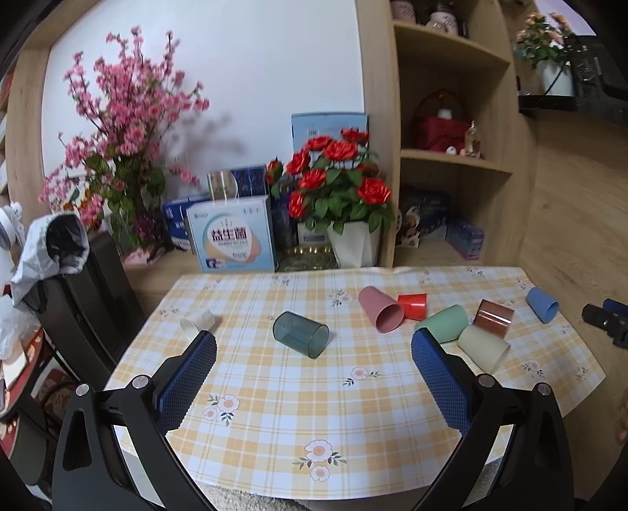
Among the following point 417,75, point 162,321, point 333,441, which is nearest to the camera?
point 333,441

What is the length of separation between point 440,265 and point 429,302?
0.872 ft

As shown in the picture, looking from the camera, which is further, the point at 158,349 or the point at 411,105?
the point at 411,105

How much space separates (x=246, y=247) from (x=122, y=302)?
0.508 metres

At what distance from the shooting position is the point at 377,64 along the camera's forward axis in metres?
0.514

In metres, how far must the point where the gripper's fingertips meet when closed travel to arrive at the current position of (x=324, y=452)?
0.282

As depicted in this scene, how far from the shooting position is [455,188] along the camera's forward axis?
2.940ft

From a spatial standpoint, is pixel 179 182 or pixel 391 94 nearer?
pixel 391 94

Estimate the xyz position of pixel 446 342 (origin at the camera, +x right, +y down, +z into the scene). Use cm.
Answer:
(28.5, 17.3, 43.9)

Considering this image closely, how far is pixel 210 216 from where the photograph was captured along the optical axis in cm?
71.6

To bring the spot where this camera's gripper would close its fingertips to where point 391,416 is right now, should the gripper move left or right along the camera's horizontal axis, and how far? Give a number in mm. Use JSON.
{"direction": "right", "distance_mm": 128}

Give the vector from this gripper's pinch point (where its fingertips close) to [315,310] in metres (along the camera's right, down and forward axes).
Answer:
(0.008, 0.084, 0.440)

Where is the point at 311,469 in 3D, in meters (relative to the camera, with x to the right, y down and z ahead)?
(-0.001, 0.293, 0.246)

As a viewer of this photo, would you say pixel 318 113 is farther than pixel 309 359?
Yes

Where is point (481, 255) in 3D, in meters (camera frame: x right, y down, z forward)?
(0.647, -0.021, 0.764)

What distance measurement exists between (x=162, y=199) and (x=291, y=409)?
107.7 centimetres

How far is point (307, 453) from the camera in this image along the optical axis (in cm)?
27.0

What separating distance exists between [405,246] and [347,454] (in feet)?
2.526

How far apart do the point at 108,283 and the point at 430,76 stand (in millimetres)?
1404

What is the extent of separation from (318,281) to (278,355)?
0.279m

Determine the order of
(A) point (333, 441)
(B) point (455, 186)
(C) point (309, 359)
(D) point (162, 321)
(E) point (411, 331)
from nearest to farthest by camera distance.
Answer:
1. (A) point (333, 441)
2. (C) point (309, 359)
3. (E) point (411, 331)
4. (D) point (162, 321)
5. (B) point (455, 186)

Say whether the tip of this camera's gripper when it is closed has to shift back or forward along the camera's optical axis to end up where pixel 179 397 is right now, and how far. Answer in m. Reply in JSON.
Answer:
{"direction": "back", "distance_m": 0.060}

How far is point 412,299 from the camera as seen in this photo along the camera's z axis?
1.632 ft

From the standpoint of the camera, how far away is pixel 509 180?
55.0 cm

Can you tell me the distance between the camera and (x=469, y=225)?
788 millimetres

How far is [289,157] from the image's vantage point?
0.896m

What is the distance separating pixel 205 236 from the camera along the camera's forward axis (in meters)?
0.746
